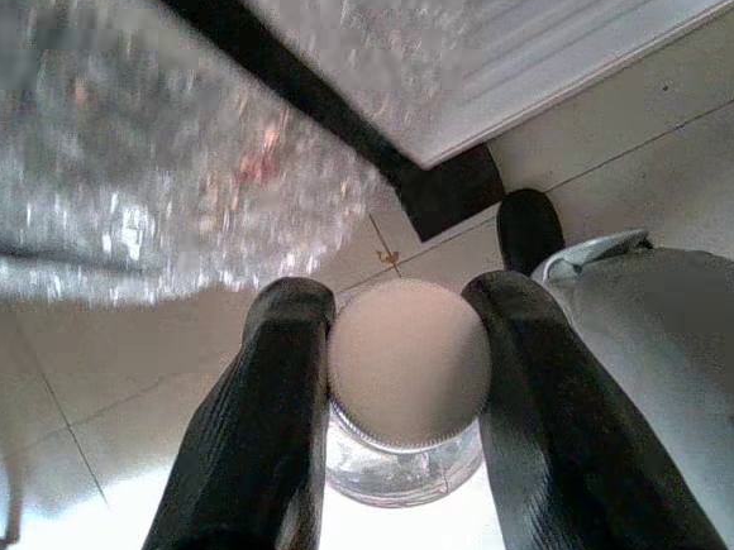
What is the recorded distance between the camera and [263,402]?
64mm

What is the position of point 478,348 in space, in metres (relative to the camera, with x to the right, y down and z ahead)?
(0.018, 0.012, 0.084)

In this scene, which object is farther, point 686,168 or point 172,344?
point 172,344

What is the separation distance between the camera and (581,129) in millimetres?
543

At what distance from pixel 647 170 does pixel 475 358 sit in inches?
21.59

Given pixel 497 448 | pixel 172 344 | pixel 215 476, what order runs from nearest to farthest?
pixel 215 476 < pixel 497 448 < pixel 172 344

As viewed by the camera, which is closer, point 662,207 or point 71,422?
point 662,207

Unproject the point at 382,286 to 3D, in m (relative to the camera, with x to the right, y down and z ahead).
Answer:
(0.003, 0.002, 0.091)

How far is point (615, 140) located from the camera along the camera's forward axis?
1.775 ft

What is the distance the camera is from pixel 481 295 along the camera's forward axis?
3.63 inches

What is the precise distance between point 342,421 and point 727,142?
1.999 feet

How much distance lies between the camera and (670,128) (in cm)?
53.4

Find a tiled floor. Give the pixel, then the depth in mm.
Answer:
(106, 372), 699 mm

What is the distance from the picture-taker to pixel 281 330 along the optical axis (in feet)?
0.256

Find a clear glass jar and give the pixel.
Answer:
(404, 406)

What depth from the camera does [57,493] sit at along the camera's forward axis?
2.424 feet

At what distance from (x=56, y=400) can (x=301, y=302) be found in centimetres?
78.8

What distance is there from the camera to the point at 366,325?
0.086 m

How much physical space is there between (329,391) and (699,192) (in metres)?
0.587
